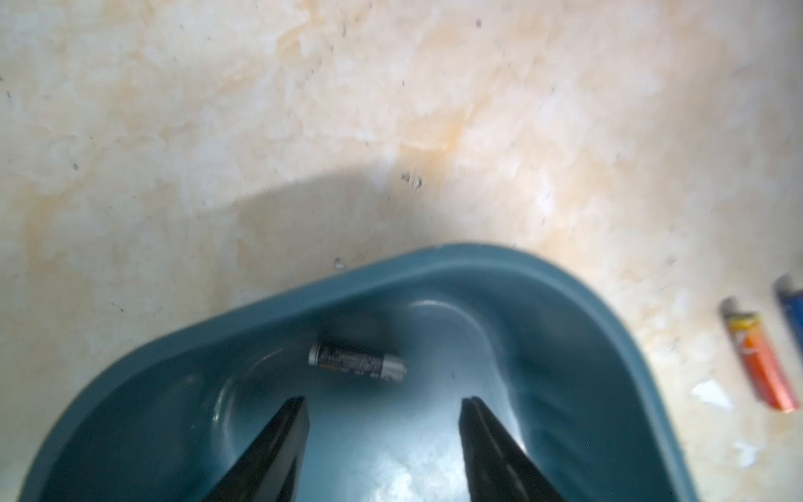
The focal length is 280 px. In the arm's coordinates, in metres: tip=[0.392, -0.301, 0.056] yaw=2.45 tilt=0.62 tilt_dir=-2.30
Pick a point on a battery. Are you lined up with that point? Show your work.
Battery: pixel (377, 364)
Going straight down, the gripper lands at: (390, 381)
Error right in the picture ≈ -0.006 m
Error up in the picture ≈ 0.007 m
Picture right, in the arm's axes = (cos(yaw), sin(yaw)) = (cos(2.45), sin(2.45)) = (-0.770, 0.638)
Picture up, in the arm's axes = (-sin(yaw), cos(yaw)) = (-0.638, -0.770)
Move = error right × picture right + error up × picture up = -0.006 × (-0.770, 0.638) + 0.007 × (-0.638, -0.770) = (0.000, -0.009) m
Target = tip + move = (0.392, -0.301) + (0.000, -0.009) = (0.392, -0.310) m
Distance to move = √(0.000² + (-0.009)²) = 0.009 m
Lined up (within 0.02 m)? 0.009 < 0.02, so yes
